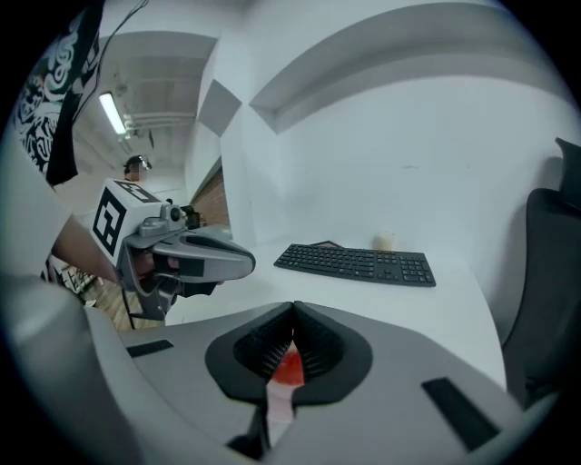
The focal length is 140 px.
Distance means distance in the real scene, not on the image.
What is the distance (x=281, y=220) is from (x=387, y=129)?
631mm

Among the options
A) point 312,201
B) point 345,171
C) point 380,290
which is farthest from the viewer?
point 312,201

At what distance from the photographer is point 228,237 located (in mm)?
1116

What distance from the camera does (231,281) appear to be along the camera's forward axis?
1.244 feet

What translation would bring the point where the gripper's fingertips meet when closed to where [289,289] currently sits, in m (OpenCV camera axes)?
(0.000, 0.086, 0.223)

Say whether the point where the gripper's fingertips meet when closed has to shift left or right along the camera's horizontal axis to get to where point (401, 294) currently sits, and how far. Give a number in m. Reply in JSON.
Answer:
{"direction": "right", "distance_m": 0.247}

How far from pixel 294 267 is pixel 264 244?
311mm

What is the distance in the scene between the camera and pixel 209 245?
165 mm

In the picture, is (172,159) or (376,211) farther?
(172,159)

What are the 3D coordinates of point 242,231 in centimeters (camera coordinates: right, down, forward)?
(-29.9, -1.4, 80.8)

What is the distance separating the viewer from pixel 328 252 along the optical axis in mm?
425

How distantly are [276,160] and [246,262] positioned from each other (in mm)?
706

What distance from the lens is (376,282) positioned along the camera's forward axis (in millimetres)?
293

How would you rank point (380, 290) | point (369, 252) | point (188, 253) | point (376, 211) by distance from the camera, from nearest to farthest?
point (188, 253), point (380, 290), point (369, 252), point (376, 211)

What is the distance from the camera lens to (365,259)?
35.8cm

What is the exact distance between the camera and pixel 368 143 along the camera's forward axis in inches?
15.00

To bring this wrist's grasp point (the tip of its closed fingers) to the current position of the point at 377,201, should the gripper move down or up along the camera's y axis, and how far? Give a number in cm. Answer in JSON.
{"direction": "up", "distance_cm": 16.2}

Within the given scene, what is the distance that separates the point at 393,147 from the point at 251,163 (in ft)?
1.949

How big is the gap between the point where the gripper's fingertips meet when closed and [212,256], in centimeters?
7.9

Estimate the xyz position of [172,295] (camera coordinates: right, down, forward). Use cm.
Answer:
(-14.9, 7.7, 13.0)

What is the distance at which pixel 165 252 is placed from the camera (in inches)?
4.02

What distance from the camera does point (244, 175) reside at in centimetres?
63.9

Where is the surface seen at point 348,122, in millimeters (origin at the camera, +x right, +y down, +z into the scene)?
(204, -407, 401)

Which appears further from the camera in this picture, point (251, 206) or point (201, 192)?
point (201, 192)

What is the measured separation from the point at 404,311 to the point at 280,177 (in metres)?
0.752

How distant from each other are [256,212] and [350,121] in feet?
1.857

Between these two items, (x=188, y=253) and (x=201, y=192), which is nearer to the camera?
(x=188, y=253)
